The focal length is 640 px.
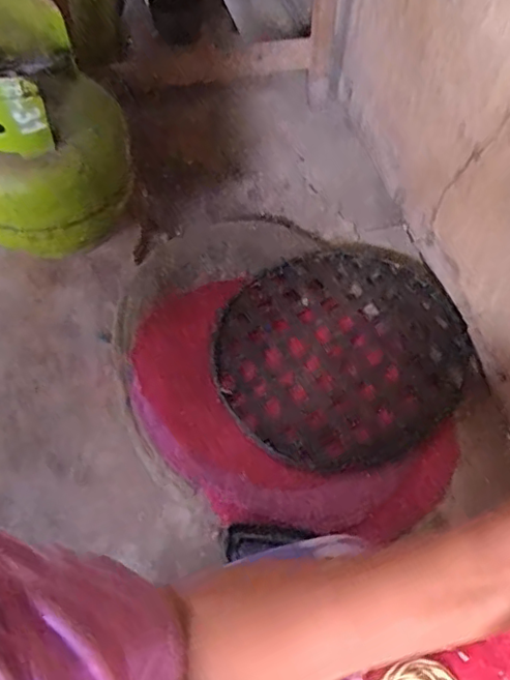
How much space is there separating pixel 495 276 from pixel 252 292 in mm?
343

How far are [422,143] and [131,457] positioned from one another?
2.058 feet

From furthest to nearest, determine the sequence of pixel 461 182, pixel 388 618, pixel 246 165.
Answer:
1. pixel 246 165
2. pixel 461 182
3. pixel 388 618

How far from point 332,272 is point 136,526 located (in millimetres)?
479

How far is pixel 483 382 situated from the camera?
882 mm

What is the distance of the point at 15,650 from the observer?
23.3cm

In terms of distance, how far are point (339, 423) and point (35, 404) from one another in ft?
1.265

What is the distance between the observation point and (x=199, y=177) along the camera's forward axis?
1.103 m

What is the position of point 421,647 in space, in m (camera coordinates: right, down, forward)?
(0.092, 0.169, 0.333)

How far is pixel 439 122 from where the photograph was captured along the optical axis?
0.924 m

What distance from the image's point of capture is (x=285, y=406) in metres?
0.859

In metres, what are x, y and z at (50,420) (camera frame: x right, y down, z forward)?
(-0.251, 0.101, 0.799)

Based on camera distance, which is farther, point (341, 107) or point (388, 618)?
point (341, 107)

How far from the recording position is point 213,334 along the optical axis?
0.927 metres

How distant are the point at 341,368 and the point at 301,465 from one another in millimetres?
152

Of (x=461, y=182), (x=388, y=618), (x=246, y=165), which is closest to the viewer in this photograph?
(x=388, y=618)

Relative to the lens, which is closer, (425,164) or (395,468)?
(395,468)

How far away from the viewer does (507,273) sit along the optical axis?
2.654 ft

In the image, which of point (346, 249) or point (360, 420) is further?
point (346, 249)

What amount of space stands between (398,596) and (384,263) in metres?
0.740

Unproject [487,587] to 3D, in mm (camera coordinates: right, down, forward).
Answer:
(122, 129, 317)

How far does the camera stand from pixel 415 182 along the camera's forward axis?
1.024 meters

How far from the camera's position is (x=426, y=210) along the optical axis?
39.25 inches
